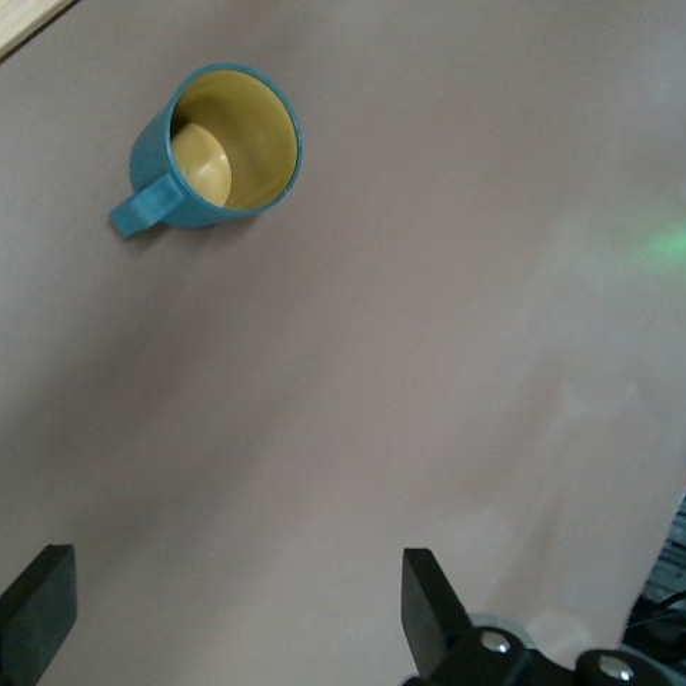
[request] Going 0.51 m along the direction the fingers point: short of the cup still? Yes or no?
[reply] no
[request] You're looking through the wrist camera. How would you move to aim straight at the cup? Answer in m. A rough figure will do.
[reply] left by 0.03 m, up by 0.18 m
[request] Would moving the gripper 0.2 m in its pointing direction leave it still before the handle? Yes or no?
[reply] no
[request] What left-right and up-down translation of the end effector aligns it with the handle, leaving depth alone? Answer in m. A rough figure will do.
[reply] left by 0.05 m, up by 0.13 m
